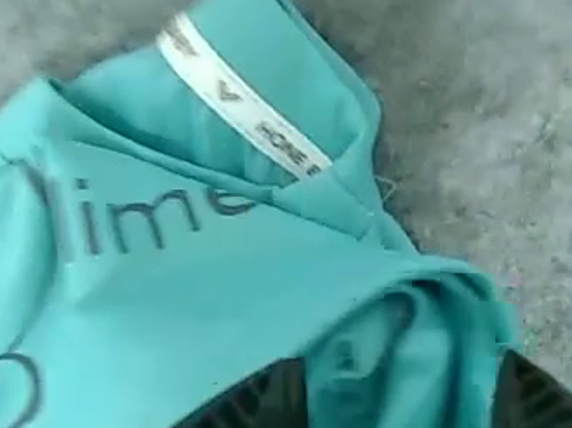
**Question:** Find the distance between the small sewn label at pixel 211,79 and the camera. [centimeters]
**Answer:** Depth: 17.8 cm.

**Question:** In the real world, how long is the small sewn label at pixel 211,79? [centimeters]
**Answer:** My estimate is 4.7 cm.

